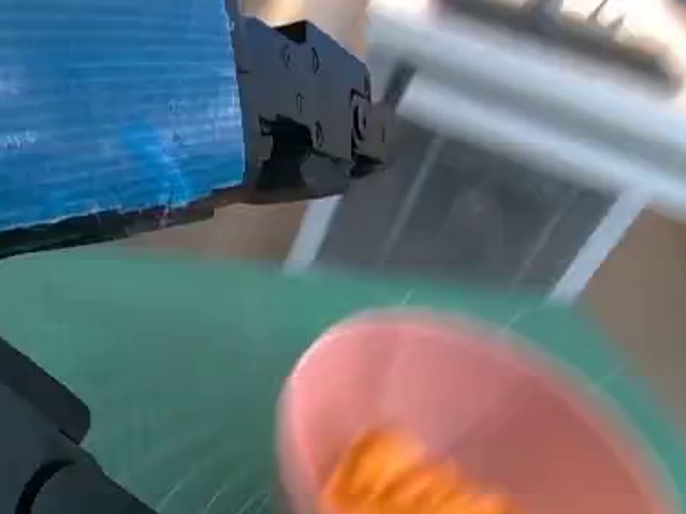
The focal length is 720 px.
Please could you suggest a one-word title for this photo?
Reaching
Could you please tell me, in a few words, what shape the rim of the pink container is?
Round or oval
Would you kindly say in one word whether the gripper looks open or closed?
Open
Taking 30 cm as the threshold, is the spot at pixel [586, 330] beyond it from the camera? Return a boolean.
True
